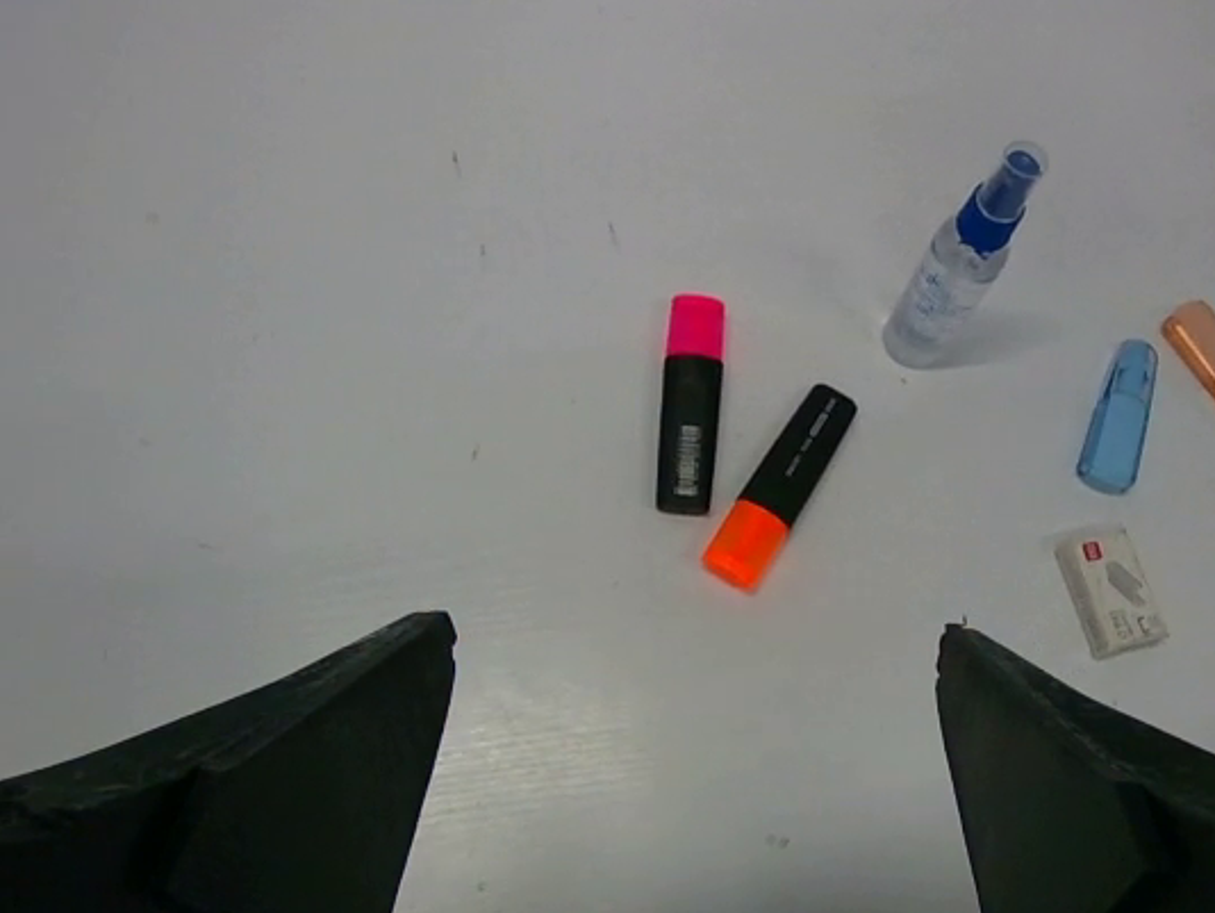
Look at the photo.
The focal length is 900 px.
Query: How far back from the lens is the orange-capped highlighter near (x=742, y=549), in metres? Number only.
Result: 0.38
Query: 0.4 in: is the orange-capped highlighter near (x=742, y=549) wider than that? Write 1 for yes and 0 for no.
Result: 1
